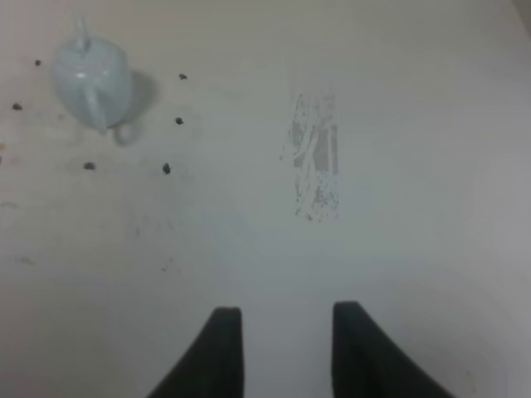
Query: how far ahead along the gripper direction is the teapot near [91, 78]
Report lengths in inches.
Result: 14.0
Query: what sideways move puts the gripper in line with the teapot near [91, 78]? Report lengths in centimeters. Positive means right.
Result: -15.5
